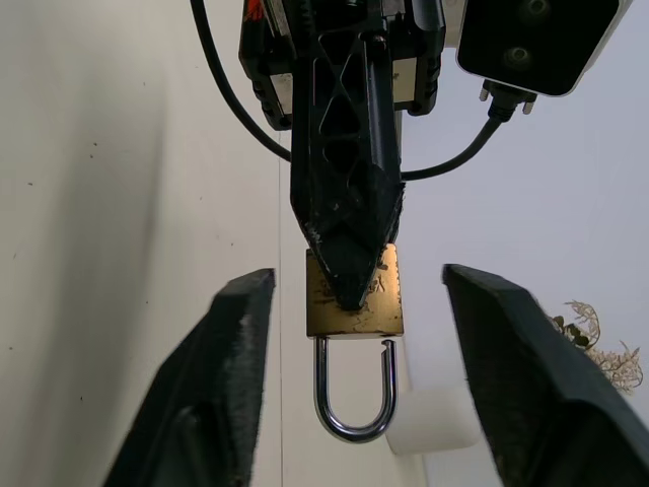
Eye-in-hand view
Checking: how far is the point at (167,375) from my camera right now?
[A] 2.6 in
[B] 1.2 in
A
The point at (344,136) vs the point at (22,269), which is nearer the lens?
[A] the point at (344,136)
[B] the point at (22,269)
A
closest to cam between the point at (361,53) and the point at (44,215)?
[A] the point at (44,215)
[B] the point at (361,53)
B
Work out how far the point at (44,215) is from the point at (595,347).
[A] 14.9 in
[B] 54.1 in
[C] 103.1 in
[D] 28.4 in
D
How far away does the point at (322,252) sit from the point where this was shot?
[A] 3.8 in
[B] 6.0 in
A
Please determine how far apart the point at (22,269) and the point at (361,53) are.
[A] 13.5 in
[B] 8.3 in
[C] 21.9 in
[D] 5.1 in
D
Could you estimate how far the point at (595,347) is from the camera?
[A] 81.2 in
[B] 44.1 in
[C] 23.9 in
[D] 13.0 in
C
